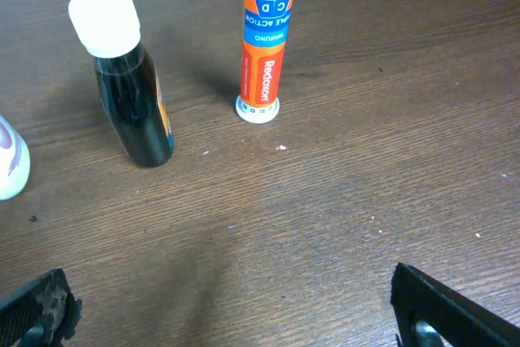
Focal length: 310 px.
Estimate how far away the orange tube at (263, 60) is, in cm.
20.4
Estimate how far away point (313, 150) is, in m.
0.231
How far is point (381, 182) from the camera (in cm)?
21.5
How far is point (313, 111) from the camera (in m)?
0.250
